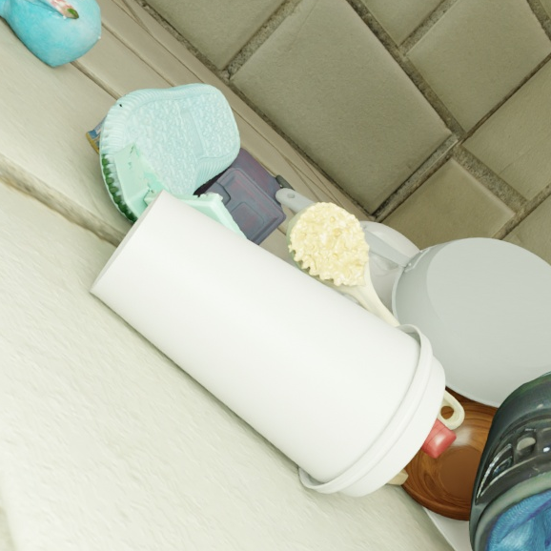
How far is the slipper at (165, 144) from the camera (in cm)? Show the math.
Edge pixels: (100, 168), (235, 120)
Real size parallel to the image plane ≈ 13.4 cm
Apparent size = sqrt((235 - 100)^2 + (168 - 120)^2) = 143 px
Focal length ≈ 870 px
Depth = focal length * real size / apparent size = 870 * 13.4 / 143 = 81.5 cm
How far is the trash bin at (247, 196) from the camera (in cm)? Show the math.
Edge pixels: (220, 172), (280, 225)
Real size parallel to the image plane ≈ 9.0 cm
Apparent size = sqrt((280 - 220)^2 + (225 - 172)^2) = 80 px
Depth = focal length * real size / apparent size = 870 * 9.0 / 80 = 97.9 cm
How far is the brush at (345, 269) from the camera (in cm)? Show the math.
Edge pixels: (321, 203), (451, 428)
Real size parallel to the image plane ≈ 21.7 cm
Apparent size = sqrt((451 - 321)^2 + (428 - 203)^2) = 260 px
Depth = focal length * real size / apparent size = 870 * 21.7 / 260 = 72.6 cm
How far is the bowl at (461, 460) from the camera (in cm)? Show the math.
Edge pixels: (462, 395), (434, 512)
Real size parallel to the image plane ≈ 11.2 cm
Apparent size = sqrt((462 - 434)^2 + (512 - 395)^2) = 120 px
Depth = focal length * real size / apparent size = 870 * 11.2 / 120 = 81.2 cm
